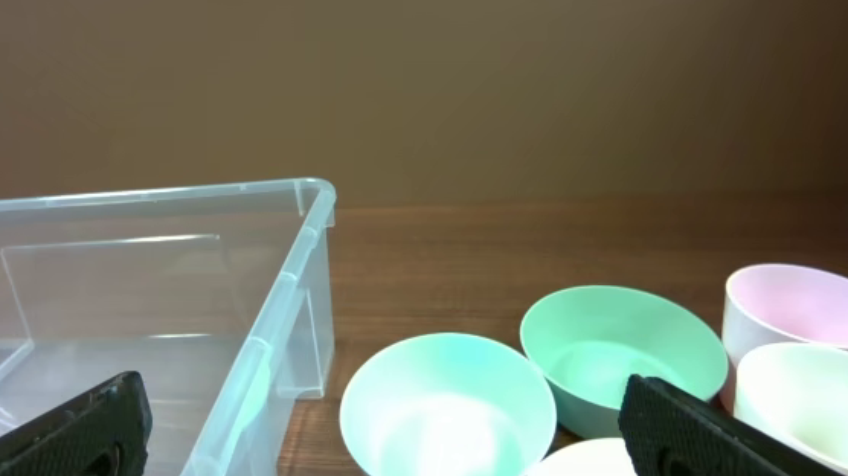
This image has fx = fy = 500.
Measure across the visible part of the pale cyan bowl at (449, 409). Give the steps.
Real span ≈ 11.8 cm
Edges: (340, 412), (555, 412)
Span in the image = 555 - 340 = 215 px
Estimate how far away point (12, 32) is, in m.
0.58
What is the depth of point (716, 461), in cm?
7.0
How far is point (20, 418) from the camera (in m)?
0.35
